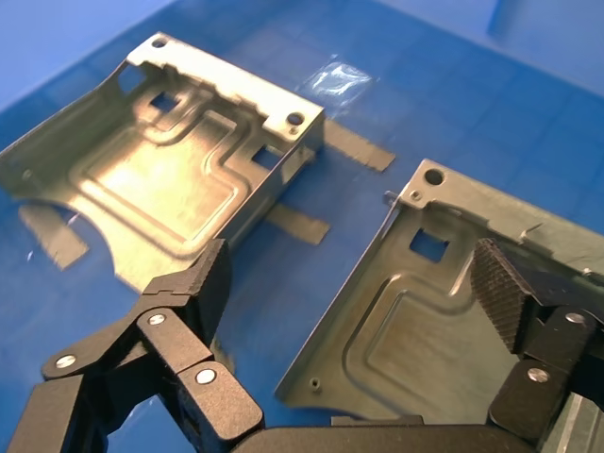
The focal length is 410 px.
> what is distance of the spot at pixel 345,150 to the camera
It's about 0.309 meters away.
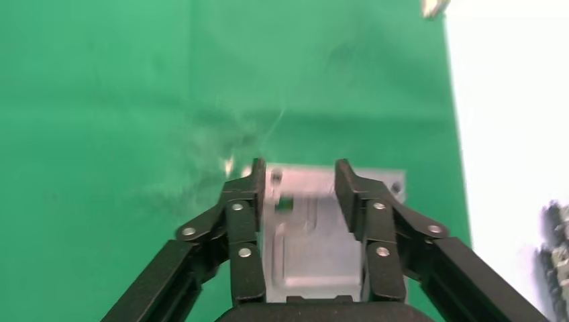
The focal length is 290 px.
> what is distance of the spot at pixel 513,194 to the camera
It's about 0.278 meters away.
